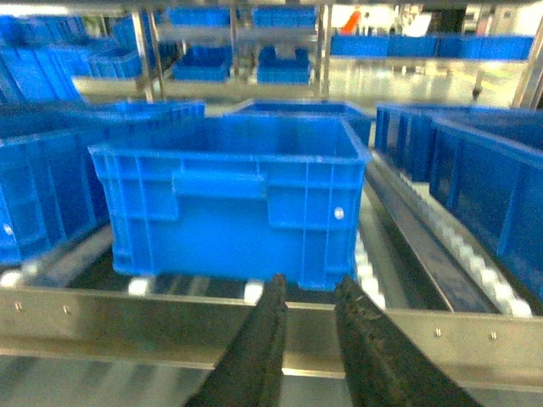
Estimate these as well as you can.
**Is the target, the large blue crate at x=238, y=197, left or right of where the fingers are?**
Left

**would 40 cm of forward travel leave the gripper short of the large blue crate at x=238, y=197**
No

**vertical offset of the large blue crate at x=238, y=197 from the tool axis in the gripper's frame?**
Down: 9.9 cm

